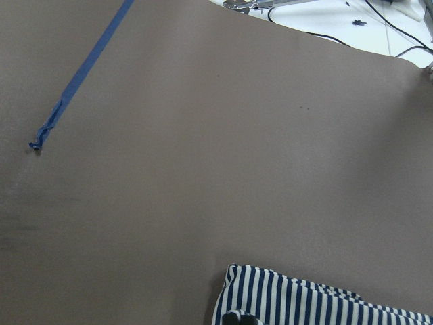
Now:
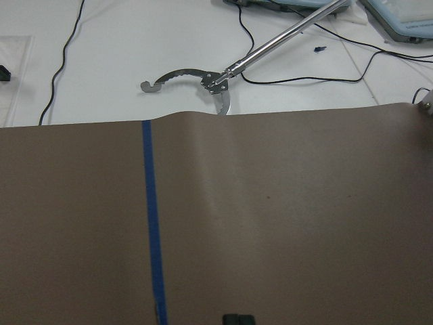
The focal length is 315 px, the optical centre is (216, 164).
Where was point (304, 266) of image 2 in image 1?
[220, 138]
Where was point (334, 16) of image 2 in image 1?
[389, 4]
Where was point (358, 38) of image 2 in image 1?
[404, 27]
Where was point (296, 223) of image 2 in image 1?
[234, 105]
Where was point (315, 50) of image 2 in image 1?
[354, 22]
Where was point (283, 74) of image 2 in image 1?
[310, 29]
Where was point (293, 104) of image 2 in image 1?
hidden
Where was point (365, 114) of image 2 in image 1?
[360, 56]
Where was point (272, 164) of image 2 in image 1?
[239, 55]
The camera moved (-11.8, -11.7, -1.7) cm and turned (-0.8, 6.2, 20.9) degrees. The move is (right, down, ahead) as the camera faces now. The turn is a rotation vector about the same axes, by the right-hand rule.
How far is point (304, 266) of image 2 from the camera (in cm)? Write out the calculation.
Match in image 1: (220, 138)
Lens distortion: small
Without the rotation = (220, 138) rotated by (0.8, -6.2, -20.9) degrees = (176, 140)
Parallax in x = 176 − 304 = -128 px
Pixels from centre = 176 − 216 = -40 px
Depth = (focal length × move right − pixels from centre × move ahead) / parallax = (315 × (-11.8) − (-40) × (-1.7)) / (-128) = (-3717 − 68) / (-128) = -3785 / (-128) = 29.6 cm
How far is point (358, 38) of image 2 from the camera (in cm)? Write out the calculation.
Match in image 1: (404, 27)
Lens distortion: small
Without the rotation = (404, 27) rotated by (0.8, -6.2, -20.9) degrees = (304, -22)
Parallax in y = -22 − 38 = -60 px
Pixels from centre = -22 − 164 = -186 px
Depth = (focal length × move down − pixels from centre × move ahead) / parallax = (315 × (-11.7) − (-186) × (-1.7)) / (-60) = (-3685.5 − 316.2) / (-60) = -4001.7 / (-60) = 66.7 cm
